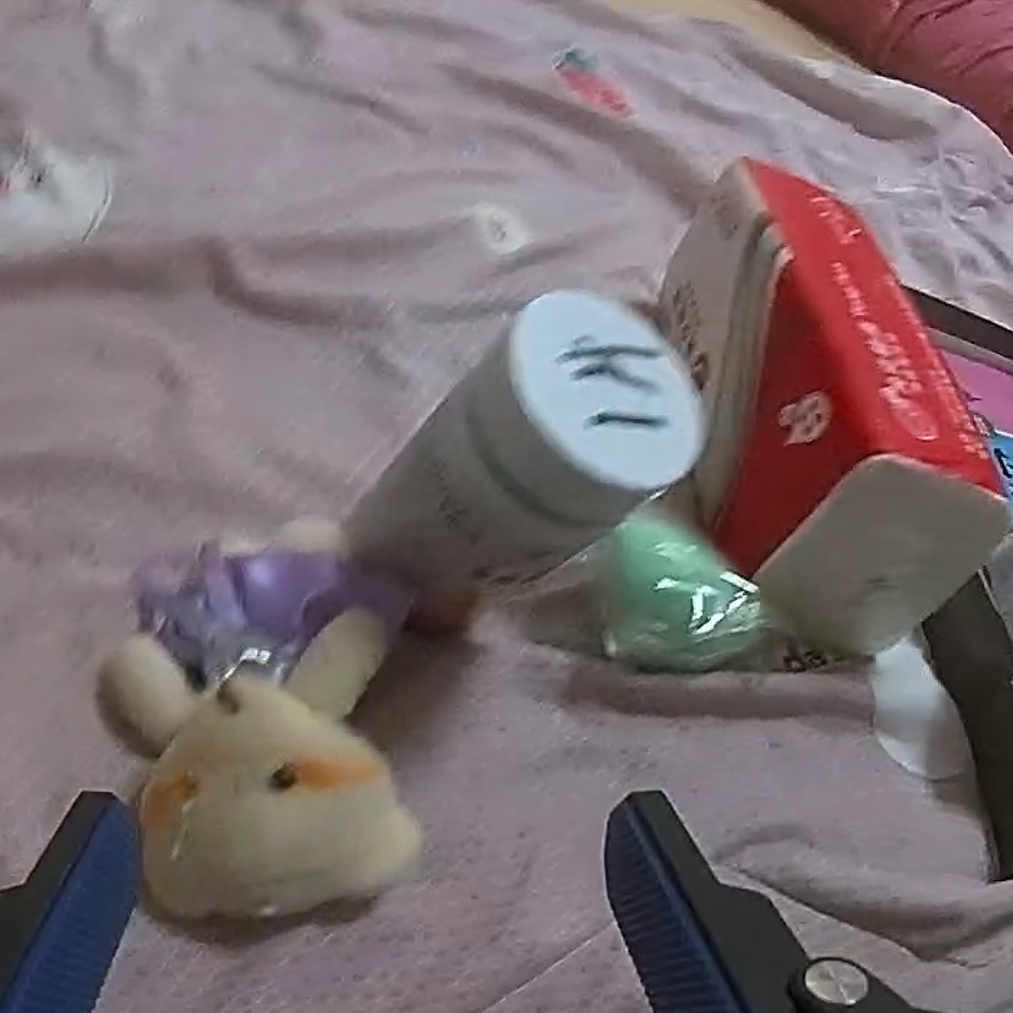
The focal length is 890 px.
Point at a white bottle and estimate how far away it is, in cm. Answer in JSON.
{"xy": [536, 455], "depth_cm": 17.0}
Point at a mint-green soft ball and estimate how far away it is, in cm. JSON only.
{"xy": [681, 600], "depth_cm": 23.0}
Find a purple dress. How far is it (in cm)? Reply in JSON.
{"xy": [252, 611], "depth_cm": 20.4}
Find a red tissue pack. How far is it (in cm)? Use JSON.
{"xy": [825, 427], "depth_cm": 23.2}
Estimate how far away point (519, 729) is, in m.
0.23
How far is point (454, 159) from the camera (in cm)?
40.5
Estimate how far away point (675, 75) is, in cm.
56.0
